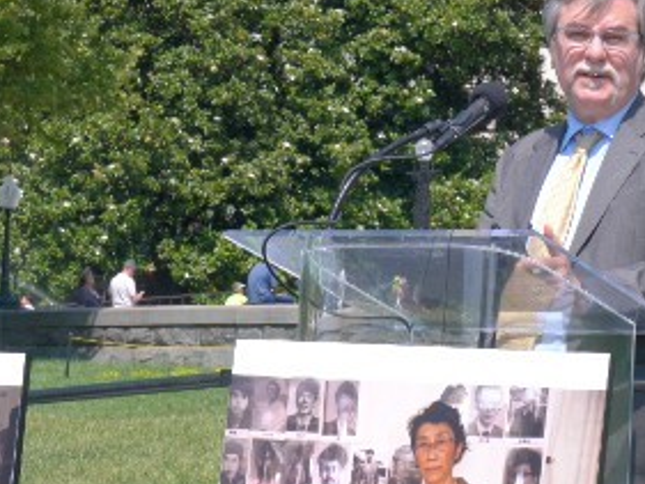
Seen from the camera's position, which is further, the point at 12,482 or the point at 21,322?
the point at 21,322

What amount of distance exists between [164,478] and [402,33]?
90.2ft

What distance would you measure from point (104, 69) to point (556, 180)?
2979 cm

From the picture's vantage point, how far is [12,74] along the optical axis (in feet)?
112

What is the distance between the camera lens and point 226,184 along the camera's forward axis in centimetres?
4348

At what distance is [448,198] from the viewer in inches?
1668

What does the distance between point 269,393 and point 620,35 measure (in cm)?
131

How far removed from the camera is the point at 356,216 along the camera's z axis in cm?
4307

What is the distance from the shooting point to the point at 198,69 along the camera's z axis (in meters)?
44.1

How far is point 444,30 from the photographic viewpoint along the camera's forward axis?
4434cm

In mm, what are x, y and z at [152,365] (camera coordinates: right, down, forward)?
(-2010, 1468, 32565)

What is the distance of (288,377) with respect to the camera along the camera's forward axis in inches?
259

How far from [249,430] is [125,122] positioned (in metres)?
37.3

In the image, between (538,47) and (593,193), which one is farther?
(538,47)

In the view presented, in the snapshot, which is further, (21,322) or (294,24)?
(294,24)

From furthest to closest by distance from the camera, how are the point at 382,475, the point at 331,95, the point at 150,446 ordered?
the point at 331,95 > the point at 150,446 > the point at 382,475

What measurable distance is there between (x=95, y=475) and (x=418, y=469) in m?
12.0

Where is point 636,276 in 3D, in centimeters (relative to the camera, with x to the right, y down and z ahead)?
(78, 9, 678)

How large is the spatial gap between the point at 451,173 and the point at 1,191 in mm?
8490

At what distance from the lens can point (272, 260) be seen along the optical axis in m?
7.43

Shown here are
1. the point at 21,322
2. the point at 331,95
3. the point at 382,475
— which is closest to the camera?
the point at 382,475

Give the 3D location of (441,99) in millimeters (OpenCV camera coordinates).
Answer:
(2009, -2396, 46101)

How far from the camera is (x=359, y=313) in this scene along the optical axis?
6.92 m
